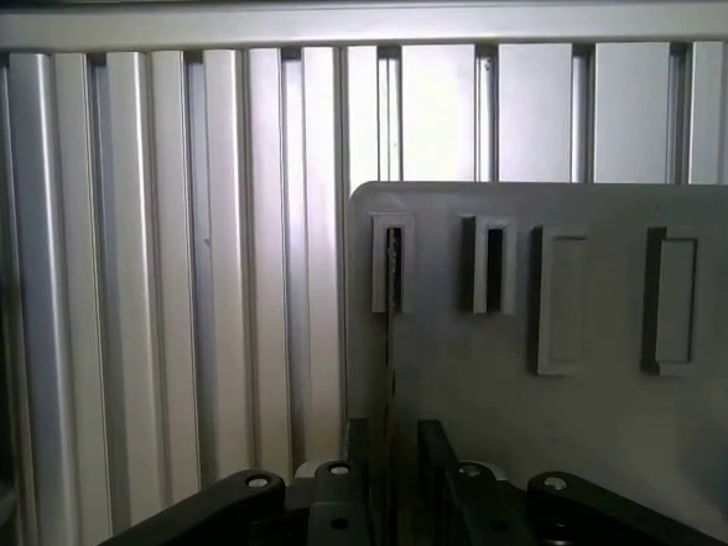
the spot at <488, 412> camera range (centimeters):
20.0
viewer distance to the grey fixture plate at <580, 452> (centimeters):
20.1
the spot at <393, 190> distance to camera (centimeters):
19.6
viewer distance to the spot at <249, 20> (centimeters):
20.0
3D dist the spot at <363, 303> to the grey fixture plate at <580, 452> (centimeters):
10.9
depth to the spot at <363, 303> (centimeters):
19.9
